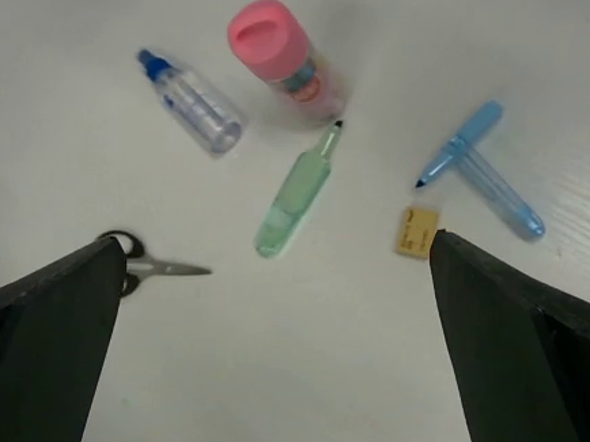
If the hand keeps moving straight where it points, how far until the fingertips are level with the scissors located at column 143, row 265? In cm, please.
around 14.7cm
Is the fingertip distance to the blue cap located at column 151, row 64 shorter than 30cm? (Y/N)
N
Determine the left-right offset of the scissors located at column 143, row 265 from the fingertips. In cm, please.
11.8cm left
